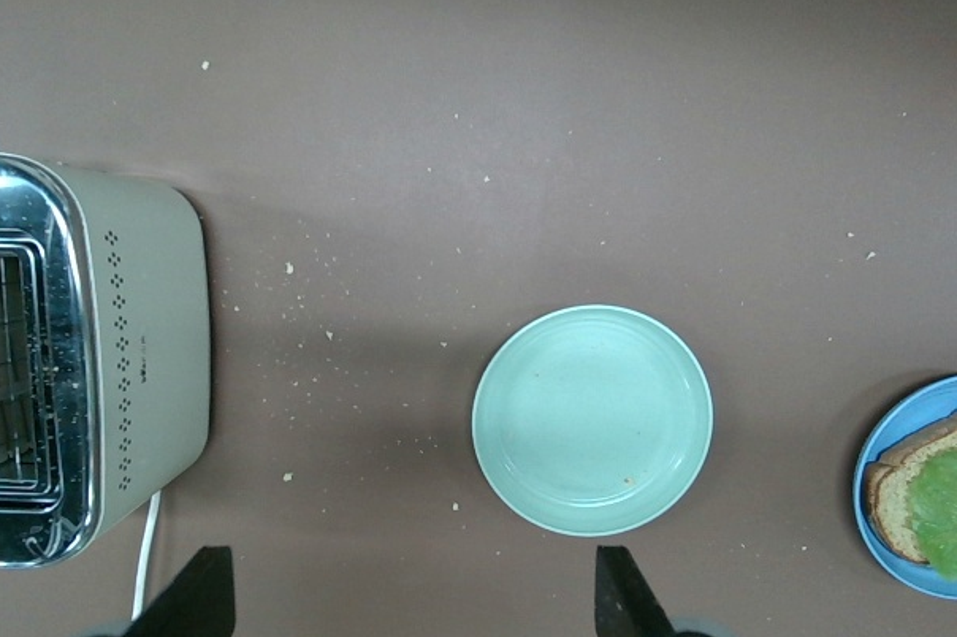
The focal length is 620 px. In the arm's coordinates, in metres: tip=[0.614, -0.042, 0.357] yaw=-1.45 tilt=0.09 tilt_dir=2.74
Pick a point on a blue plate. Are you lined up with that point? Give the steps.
Blue plate: at (593, 419)
Spot straight below the gripper: (462, 330)
Gap right in the picture ≈ 0.111 m
Gap up in the picture ≈ -0.077 m
Picture right, in the arm's axes = (cos(yaw), sin(yaw)) = (cos(-1.45), sin(-1.45)) = (0.121, -0.993)
Picture up, in the arm's axes = (-sin(yaw), cos(yaw)) = (0.993, 0.121)
Move = gap right · picture right + gap up · picture up = 0.111 · (0.121, -0.993) + (-0.077) · (0.993, 0.121) = (-0.063, -0.120) m
New position = tip + move = (0.614, -0.042) + (-0.063, -0.120) = (0.551, -0.162) m
Distance to move = √((-0.063)² + (-0.120)²) = 0.136 m
Lined up (within 0.02 m)? 0.136 ≥ 0.02, so no
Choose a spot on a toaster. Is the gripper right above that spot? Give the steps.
Toaster: at (78, 312)
Spot straight below the gripper: (462, 330)
Gap right in the picture ≈ -0.210 m
Gap up in the picture ≈ 0.043 m
Picture right, in the arm's axes = (cos(yaw), sin(yaw)) = (cos(-1.45), sin(-1.45)) = (0.121, -0.993)
Picture up, in the arm's axes = (-sin(yaw), cos(yaw)) = (0.993, 0.121)
Move = gap right · picture right + gap up · picture up = -0.210 · (0.121, -0.993) + 0.043 · (0.993, 0.121) = (0.017, 0.214) m
New position = tip + move = (0.614, -0.042) + (0.017, 0.214) = (0.631, 0.172) m
Distance to move = √(0.017² + 0.214²) = 0.215 m
Lined up (within 0.02 m)? 0.215 ≥ 0.02, so no
